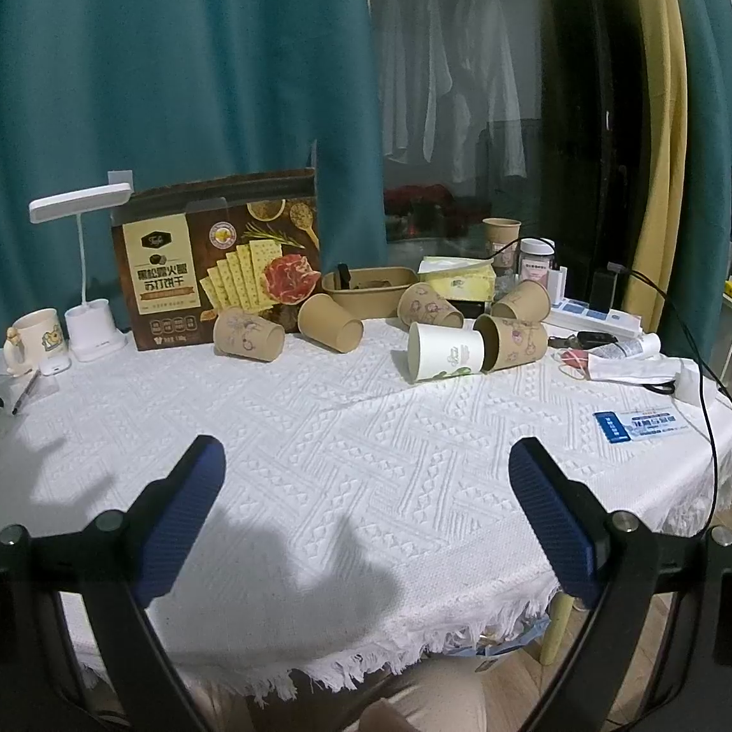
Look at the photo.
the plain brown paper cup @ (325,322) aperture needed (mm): 60
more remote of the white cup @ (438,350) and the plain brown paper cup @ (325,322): plain brown paper cup
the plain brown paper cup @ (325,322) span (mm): 100
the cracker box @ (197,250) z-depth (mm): 550
